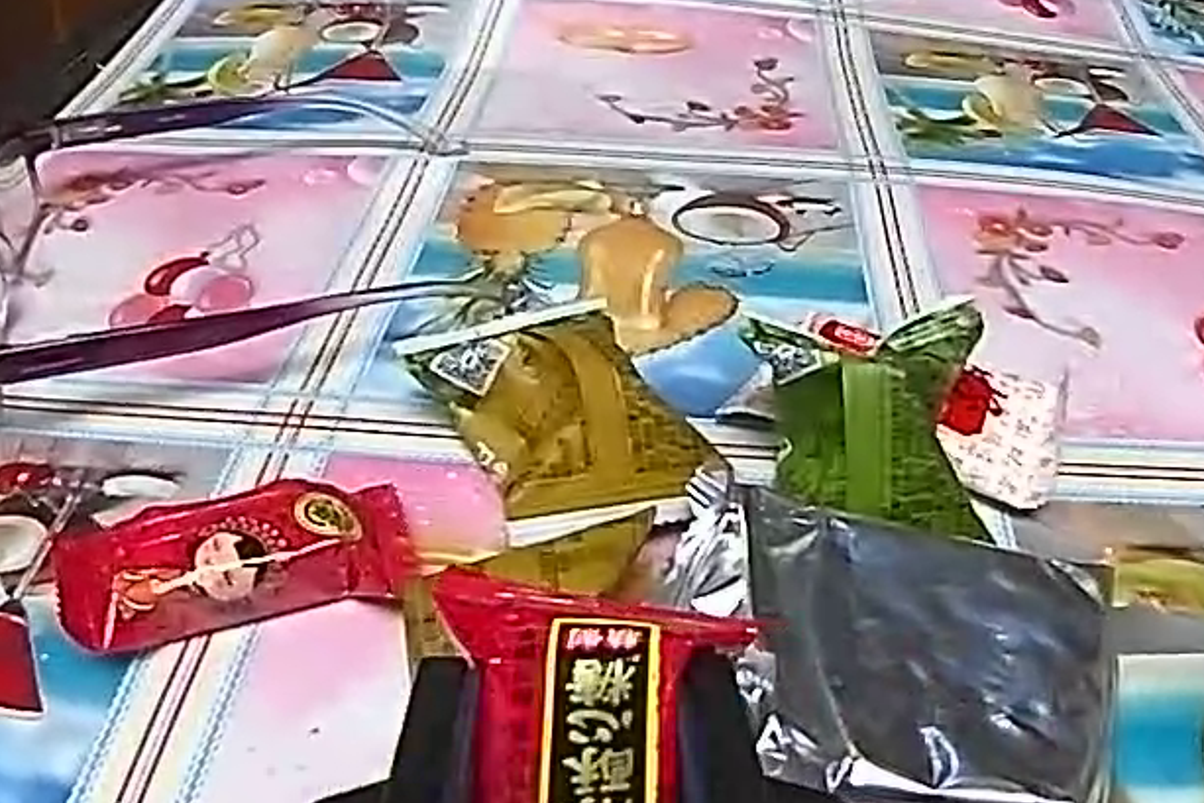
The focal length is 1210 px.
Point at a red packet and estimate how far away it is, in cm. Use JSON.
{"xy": [193, 566], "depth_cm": 21.0}
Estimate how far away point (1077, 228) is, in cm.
35.0
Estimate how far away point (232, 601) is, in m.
0.213
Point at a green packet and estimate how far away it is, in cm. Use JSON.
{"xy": [859, 425], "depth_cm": 21.9}
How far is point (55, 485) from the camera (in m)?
0.252
